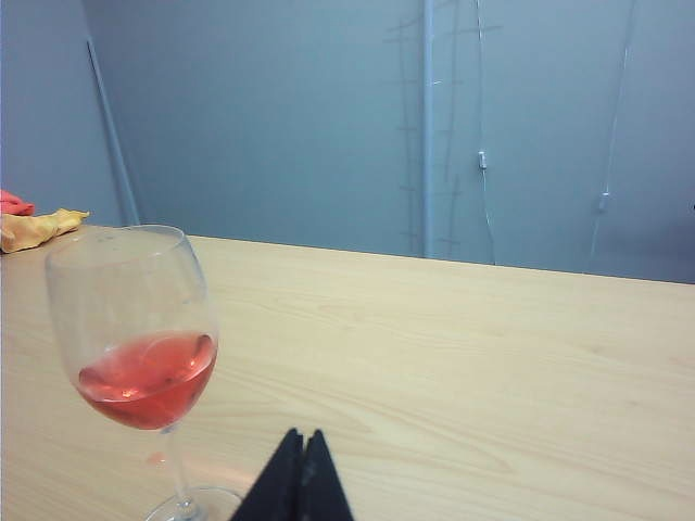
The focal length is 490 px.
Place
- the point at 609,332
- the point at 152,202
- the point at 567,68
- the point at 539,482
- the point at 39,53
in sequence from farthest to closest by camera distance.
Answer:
the point at 152,202 > the point at 39,53 > the point at 567,68 > the point at 609,332 > the point at 539,482

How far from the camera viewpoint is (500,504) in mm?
336

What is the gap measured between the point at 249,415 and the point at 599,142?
5.325ft

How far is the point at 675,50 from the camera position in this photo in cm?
148.3

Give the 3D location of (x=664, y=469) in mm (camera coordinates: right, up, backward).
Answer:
(223, -151, -355)

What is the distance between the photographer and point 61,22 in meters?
2.096

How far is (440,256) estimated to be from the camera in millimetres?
2023

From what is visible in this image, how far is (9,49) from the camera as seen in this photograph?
1.926m

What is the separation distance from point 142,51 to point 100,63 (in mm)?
251

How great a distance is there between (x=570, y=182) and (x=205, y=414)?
1636 millimetres

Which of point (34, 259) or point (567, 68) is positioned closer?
point (34, 259)

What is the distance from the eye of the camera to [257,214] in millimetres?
2236

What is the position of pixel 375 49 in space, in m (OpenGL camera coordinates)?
(0.077, 0.753, -1.779)

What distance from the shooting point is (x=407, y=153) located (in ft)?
6.232

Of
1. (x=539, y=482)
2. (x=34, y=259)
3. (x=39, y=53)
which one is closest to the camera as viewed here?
(x=539, y=482)

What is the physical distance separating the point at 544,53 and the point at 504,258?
743 millimetres

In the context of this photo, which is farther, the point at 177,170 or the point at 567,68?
the point at 177,170

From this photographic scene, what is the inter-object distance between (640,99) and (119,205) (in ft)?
7.503

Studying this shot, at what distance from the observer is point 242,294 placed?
2.232 ft

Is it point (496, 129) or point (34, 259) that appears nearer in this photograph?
point (34, 259)

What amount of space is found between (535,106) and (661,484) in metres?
1.553

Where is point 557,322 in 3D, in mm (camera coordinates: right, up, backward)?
(231, -72, -561)

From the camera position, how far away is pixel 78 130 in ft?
7.369
